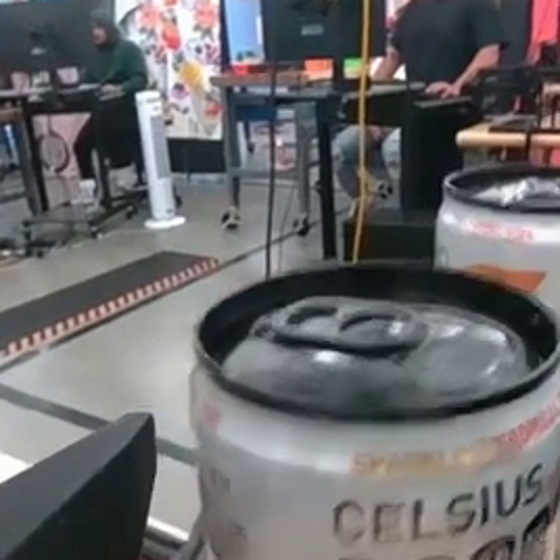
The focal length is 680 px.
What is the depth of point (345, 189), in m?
3.33
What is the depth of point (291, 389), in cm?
8.4
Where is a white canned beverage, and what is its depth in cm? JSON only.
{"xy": [381, 402], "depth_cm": 8.0}
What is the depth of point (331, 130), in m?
3.05
